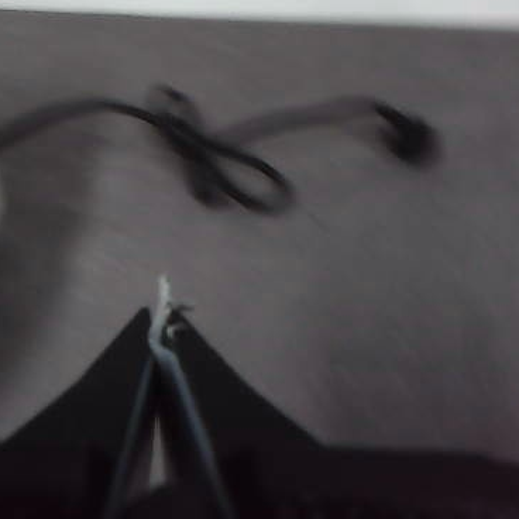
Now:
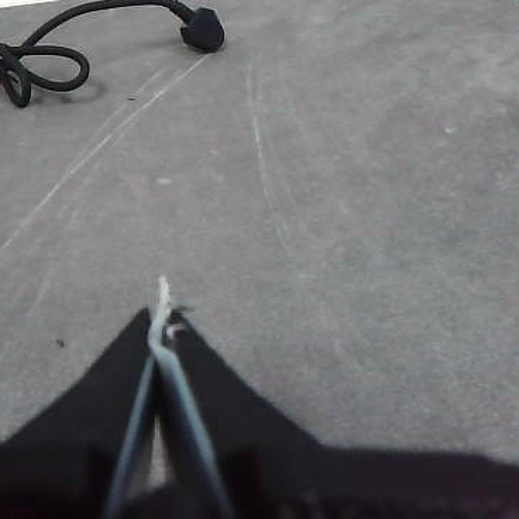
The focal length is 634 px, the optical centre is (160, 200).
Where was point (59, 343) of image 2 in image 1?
out of view
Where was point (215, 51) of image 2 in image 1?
[419, 157]
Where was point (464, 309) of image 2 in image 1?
out of view
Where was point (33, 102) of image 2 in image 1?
[222, 200]
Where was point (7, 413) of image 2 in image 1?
out of view
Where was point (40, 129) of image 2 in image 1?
[229, 251]
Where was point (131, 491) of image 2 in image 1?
on the gripper
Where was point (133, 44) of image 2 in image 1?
[331, 124]
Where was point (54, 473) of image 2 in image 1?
on the gripper
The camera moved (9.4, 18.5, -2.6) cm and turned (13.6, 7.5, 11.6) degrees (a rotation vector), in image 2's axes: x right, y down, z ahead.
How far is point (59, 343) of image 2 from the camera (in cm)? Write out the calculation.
In image 1: out of view, so can't triangulate
Depth by eye ≈ 28.1 cm
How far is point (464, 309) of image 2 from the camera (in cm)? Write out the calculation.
In image 1: out of view, so can't triangulate
Depth by eye ≈ 27.7 cm
